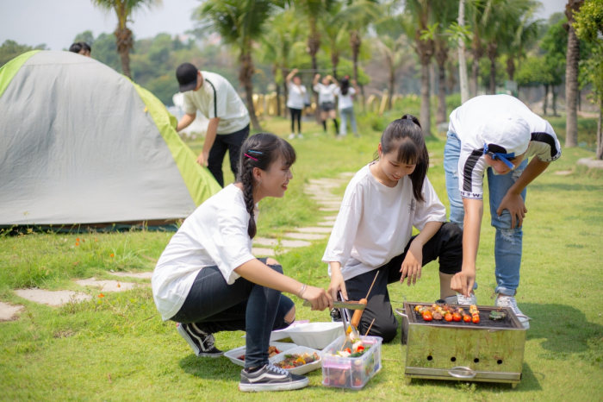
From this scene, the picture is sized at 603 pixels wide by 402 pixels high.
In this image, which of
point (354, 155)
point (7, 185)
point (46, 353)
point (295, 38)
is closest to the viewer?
point (46, 353)

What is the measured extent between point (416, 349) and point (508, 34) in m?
22.7

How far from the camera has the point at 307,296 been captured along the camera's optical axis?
2.12m

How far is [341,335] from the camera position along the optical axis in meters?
2.71

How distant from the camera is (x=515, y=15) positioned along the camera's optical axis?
64.3 ft

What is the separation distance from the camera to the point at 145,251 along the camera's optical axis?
14.5ft

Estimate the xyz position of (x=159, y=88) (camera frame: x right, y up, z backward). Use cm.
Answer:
(-631, 501, -2334)

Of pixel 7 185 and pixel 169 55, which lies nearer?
pixel 7 185

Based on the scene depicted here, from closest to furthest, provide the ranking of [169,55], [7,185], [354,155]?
[7,185]
[354,155]
[169,55]

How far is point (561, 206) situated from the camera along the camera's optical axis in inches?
227

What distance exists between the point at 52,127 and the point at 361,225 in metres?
3.78

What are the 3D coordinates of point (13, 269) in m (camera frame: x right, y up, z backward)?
(-2.05, -0.49, -3.73)

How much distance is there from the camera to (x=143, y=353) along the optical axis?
2.67 m

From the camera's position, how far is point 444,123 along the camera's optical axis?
16.3 m

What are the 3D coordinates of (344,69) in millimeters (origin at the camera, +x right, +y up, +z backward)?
(2469, 7607, -30359)

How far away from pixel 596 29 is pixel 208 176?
483 centimetres

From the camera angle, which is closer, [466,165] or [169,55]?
[466,165]

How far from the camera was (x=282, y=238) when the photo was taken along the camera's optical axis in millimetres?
5004

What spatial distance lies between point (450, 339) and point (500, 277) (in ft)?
2.62

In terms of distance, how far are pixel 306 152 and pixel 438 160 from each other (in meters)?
2.99

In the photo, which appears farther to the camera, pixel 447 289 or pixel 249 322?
pixel 447 289

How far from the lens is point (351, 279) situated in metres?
2.93

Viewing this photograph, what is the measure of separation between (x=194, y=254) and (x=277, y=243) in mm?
2498
